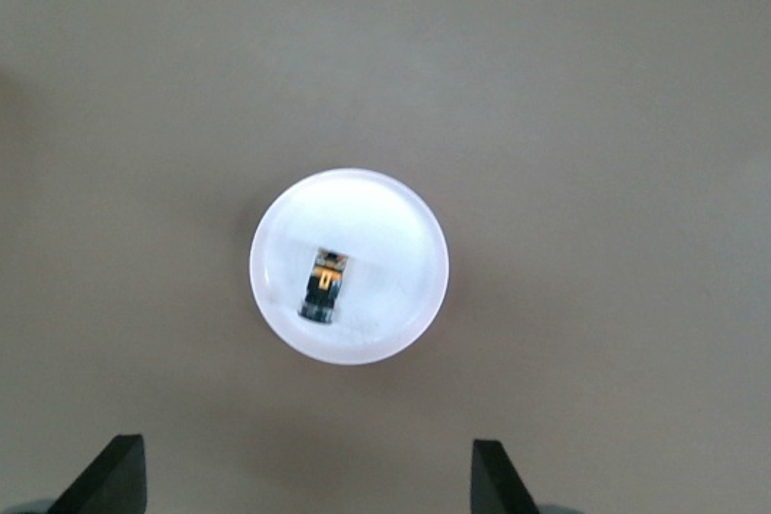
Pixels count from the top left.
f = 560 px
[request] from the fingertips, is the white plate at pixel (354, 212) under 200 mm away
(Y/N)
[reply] N
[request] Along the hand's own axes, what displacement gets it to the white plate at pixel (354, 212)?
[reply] right 18 mm / up 53 mm / forward 365 mm
